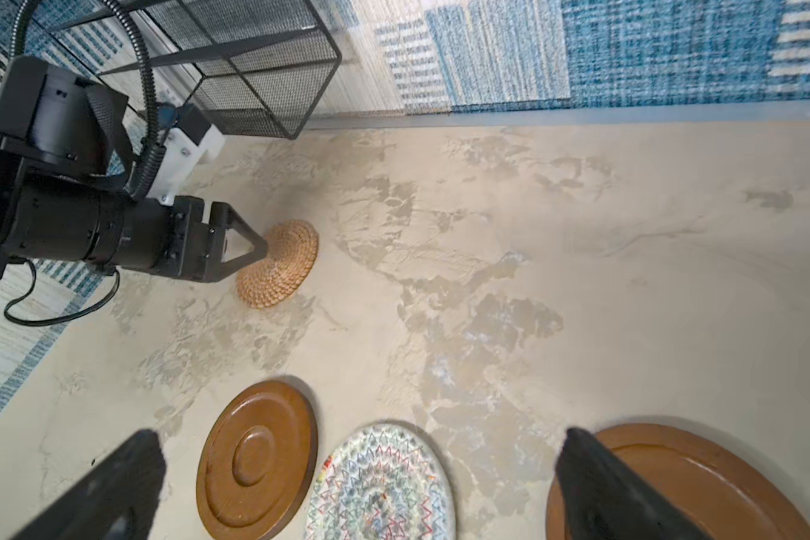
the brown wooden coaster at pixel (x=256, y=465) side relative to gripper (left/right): left
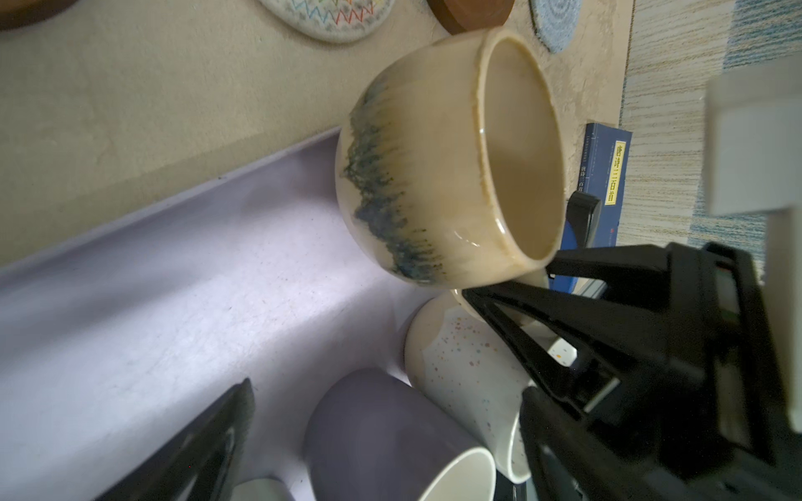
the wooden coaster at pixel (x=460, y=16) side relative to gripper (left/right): right
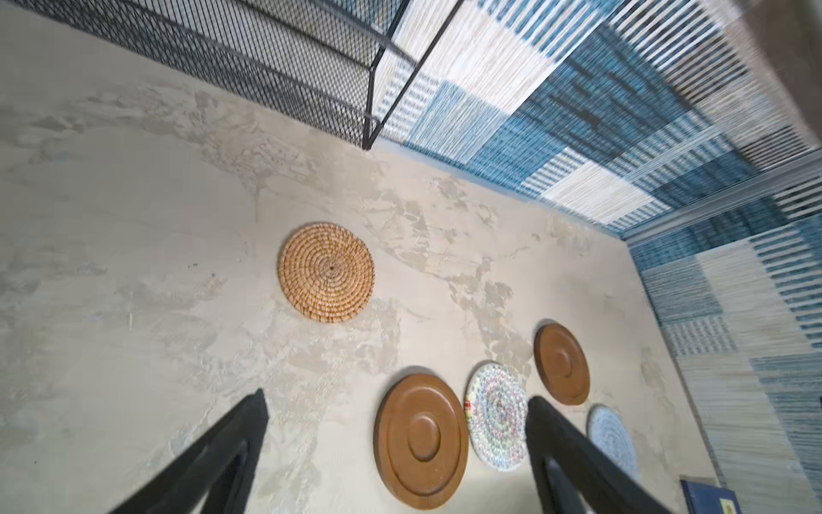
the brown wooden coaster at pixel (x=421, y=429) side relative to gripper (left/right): right
